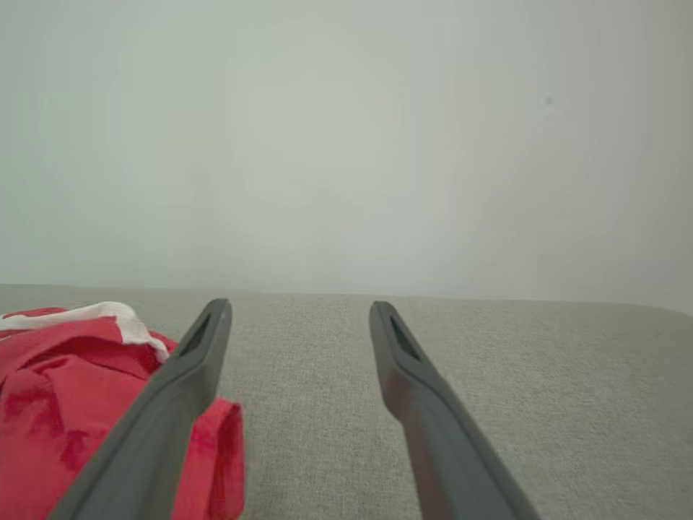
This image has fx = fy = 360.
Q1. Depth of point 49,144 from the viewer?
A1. About 572 mm

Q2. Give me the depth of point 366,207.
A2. About 608 mm

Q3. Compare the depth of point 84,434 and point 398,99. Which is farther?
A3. Point 398,99

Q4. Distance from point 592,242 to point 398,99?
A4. About 396 mm

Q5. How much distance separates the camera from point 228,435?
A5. About 150 mm

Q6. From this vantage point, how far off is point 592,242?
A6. About 623 mm

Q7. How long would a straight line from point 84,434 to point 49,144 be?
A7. About 670 mm

